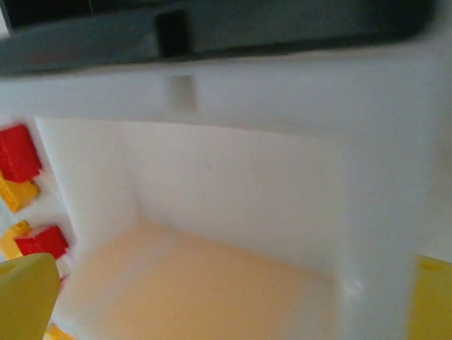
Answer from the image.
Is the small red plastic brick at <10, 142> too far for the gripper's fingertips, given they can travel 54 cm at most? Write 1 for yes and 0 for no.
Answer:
0
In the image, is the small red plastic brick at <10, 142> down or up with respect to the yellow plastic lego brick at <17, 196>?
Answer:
up
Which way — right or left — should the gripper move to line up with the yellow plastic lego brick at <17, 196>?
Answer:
left
